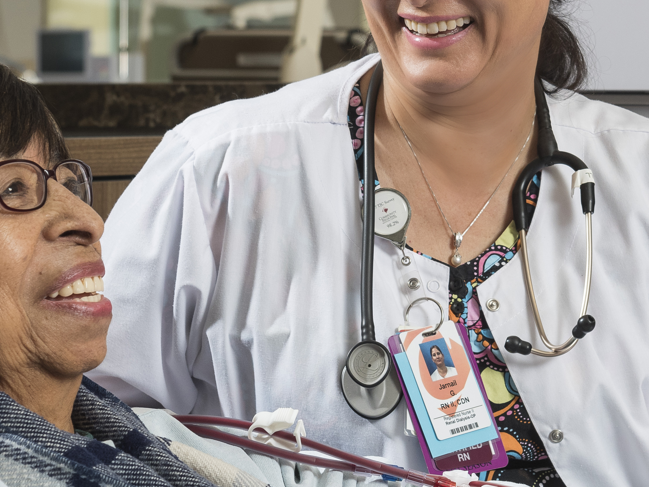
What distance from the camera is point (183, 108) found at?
2.76 metres

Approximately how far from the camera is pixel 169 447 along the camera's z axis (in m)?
1.32

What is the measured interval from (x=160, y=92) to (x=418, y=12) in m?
1.31

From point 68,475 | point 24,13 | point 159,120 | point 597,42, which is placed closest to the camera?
point 68,475

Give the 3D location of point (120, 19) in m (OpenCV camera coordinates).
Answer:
(-1.70, -1.87, 12.08)

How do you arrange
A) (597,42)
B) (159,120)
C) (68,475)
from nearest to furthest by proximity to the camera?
(68,475), (597,42), (159,120)

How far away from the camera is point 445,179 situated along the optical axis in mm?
1644

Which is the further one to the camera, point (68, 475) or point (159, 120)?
point (159, 120)

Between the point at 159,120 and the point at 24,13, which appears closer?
the point at 159,120

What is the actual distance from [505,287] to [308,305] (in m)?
0.22

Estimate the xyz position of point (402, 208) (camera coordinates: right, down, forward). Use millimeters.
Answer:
(87, -39, 1606)

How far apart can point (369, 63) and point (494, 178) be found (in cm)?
21

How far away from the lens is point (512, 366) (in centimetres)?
157

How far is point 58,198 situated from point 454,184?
56cm

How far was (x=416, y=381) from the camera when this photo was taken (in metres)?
1.54

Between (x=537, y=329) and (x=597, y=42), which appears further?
(x=597, y=42)

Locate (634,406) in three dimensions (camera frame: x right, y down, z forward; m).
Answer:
(0.34, 0.18, 1.57)

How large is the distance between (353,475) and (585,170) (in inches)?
17.1

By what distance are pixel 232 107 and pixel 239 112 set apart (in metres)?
0.02

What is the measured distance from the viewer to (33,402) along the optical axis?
122cm

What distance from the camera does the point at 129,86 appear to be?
109 inches

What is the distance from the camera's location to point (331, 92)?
1.68 meters

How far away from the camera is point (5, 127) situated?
3.90ft
